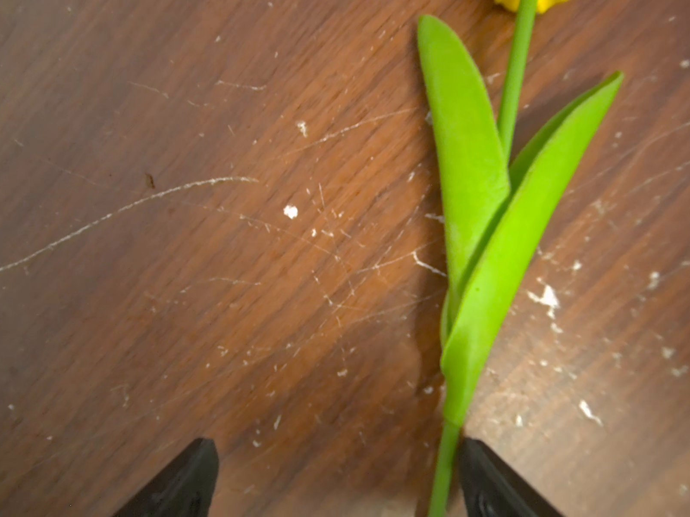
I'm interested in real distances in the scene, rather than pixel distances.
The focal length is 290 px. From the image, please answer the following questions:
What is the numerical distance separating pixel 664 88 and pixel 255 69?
14.0cm

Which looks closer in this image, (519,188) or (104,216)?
(519,188)

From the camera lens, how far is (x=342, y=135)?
10.8cm

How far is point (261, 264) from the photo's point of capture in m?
0.105

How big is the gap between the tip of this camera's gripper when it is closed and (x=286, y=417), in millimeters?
20

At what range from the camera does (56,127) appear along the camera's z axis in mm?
113

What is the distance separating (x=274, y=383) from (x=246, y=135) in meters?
0.086

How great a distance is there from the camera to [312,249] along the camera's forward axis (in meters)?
0.105

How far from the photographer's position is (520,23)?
94 mm

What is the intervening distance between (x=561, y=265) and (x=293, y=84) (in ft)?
0.364

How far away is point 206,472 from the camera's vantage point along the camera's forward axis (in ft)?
0.245

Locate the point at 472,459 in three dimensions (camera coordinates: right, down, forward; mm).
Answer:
(31, 46, 69)

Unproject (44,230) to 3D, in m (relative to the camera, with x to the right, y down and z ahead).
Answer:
(-0.118, -0.010, 0.110)

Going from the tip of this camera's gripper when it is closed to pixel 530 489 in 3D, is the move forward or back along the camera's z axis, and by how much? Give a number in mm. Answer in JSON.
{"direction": "back", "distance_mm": 30}

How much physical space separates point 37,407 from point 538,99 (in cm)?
21.3

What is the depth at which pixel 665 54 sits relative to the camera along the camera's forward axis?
0.346ft

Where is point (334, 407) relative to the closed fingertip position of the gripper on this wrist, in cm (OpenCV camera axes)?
(-0.1, -0.8, 0.8)

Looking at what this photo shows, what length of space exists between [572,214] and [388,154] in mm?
65

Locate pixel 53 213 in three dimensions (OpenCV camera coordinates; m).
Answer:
(-0.114, -0.016, 0.110)

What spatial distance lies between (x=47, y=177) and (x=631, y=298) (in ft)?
0.709

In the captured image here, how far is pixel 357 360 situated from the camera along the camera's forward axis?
0.101 m

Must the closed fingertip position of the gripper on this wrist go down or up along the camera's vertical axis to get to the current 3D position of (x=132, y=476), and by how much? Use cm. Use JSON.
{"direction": "down", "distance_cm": 1.9}

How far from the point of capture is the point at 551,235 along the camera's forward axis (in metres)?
0.102
